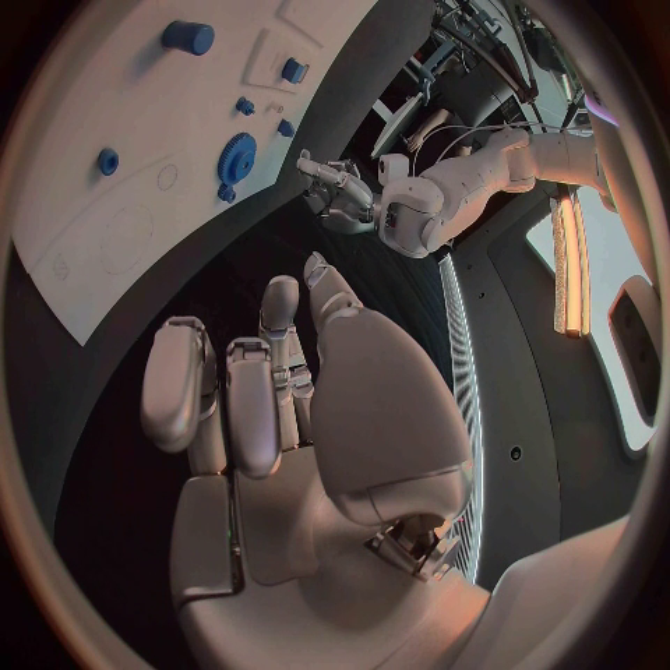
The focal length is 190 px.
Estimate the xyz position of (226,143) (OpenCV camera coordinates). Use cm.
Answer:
(-11.8, -17.6, 15.4)

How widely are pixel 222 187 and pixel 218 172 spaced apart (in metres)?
0.03

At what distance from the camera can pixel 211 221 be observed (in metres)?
0.24

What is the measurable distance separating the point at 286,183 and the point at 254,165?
19.1cm

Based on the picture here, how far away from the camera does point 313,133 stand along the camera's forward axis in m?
0.32

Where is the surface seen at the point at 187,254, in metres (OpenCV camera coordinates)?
(-0.219, -0.099, 0.232)

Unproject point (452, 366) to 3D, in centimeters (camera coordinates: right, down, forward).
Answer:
(116.2, 23.8, 154.2)

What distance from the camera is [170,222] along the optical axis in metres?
0.15

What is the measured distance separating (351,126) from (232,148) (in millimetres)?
493

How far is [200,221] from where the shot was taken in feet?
0.68

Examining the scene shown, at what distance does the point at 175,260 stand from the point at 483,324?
214.3 centimetres

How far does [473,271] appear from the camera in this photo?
194.0cm

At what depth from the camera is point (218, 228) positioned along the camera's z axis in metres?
0.27

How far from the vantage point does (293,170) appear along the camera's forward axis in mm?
385

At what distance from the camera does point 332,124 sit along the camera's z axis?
35.3cm

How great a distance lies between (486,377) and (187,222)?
183.1 cm

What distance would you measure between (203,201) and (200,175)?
0.04 m

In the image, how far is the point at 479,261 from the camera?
1.93 m
